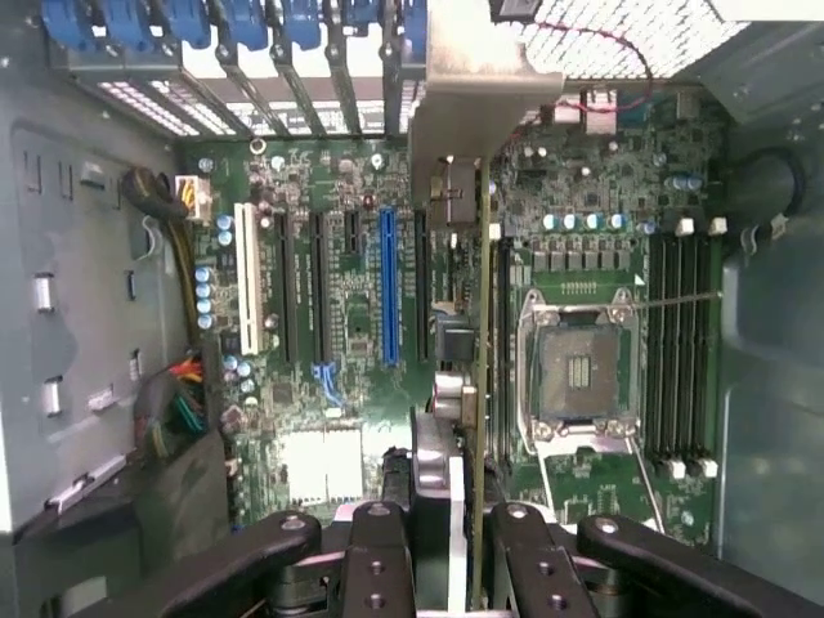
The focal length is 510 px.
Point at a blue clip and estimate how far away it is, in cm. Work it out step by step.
Pixel: (193, 19)
Edge pixels: (169, 24), (209, 24)
Apparent size = 209 - 169 = 40 px
True size ~ 1.3 cm
Depth = focal length * true size / apparent size = 510 * 1.3 / 40 = 16.6 cm
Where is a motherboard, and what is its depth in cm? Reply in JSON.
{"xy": [346, 168], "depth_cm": 29.6}
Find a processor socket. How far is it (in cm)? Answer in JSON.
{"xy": [580, 374], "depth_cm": 31.3}
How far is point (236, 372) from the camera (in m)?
0.30
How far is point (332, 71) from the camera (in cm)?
19.9
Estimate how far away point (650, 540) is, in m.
0.10
